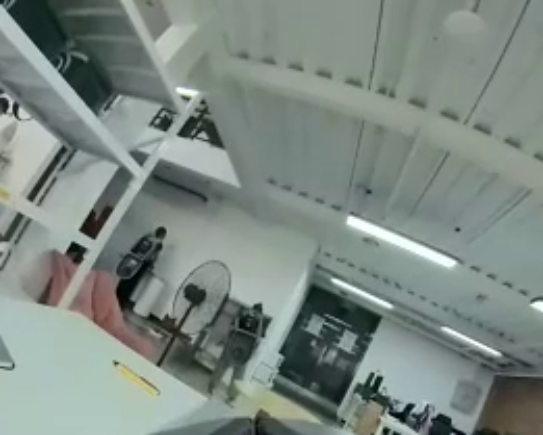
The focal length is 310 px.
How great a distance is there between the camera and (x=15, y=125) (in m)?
3.80

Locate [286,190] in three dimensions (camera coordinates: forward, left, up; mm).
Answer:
(4838, -222, 416)

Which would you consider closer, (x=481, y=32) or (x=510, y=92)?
(x=481, y=32)

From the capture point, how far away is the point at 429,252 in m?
3.31

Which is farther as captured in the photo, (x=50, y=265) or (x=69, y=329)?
(x=50, y=265)

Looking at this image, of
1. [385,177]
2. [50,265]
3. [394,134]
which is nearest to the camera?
[50,265]

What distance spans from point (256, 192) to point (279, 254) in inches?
54.26

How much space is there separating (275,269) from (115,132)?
4092mm

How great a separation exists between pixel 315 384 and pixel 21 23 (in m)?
6.10

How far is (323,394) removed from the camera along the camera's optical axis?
524.6 cm

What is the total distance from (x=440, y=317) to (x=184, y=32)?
6.05 m

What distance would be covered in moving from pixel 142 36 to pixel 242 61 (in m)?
1.65

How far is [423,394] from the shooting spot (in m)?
5.27

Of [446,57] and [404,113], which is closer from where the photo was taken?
[446,57]

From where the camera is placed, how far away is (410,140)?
9.159ft

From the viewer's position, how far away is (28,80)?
3.672 ft

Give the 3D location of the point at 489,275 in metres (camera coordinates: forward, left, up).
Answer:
(3.909, -3.062, -0.718)

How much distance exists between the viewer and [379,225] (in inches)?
136.99

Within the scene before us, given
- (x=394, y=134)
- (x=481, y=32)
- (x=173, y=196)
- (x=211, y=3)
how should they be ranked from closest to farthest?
(x=481, y=32), (x=211, y=3), (x=394, y=134), (x=173, y=196)

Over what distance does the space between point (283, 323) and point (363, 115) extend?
3.94 meters

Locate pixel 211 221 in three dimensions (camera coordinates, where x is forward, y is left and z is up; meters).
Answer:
(5.974, 1.149, -0.066)

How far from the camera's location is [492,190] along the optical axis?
2.72m

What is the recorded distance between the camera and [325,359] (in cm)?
548.9
